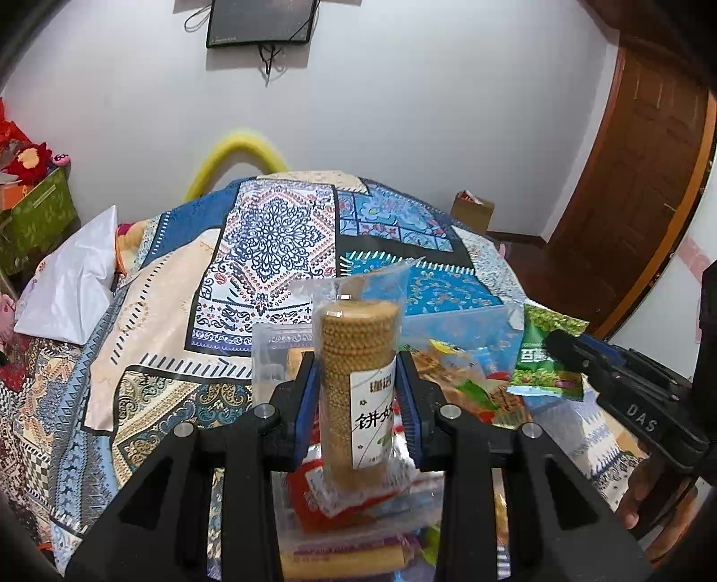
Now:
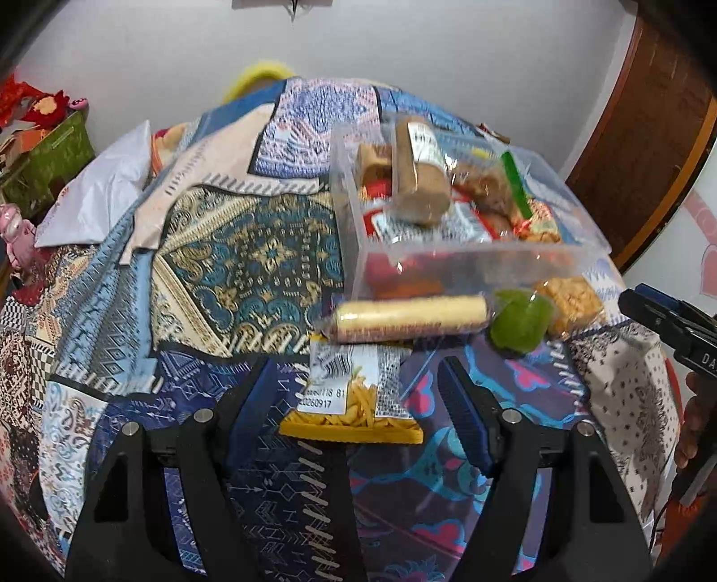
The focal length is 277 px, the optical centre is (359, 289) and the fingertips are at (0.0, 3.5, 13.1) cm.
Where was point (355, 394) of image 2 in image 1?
out of view
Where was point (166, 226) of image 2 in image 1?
[115, 411]
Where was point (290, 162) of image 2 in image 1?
[230, 330]
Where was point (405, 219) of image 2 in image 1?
[338, 492]
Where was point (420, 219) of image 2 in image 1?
[352, 495]
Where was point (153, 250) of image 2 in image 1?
[110, 434]
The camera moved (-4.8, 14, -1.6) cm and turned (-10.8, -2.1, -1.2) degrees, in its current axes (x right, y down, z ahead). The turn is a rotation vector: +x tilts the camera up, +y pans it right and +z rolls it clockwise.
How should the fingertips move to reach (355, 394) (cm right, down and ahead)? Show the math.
Match in image 1: out of view, so can't triangulate
Depth ≈ 11.7 cm
Right of the camera ≈ -0.2 cm
Down from the camera ≈ 4.7 cm
From the fingertips = (right, down, depth) − fingertips = (-0.2, 4.7, 11.7) − (0.0, 3.5, 13.1) = (-0.2, 1.2, -1.4) cm
Between the fingers? yes
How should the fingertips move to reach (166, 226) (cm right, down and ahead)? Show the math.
Match in image 1: (115, 411)
Lens distortion: too large to triangulate
Depth ≈ 21.2 cm
Right of the camera ≈ -18.5 cm
Down from the camera ≈ -6.0 cm
From the fingertips = (right, down, depth) − fingertips = (-18.5, -6.0, 21.2) − (0.0, 3.5, 13.1) = (-18.5, -9.5, 8.1) cm
Between the fingers? no
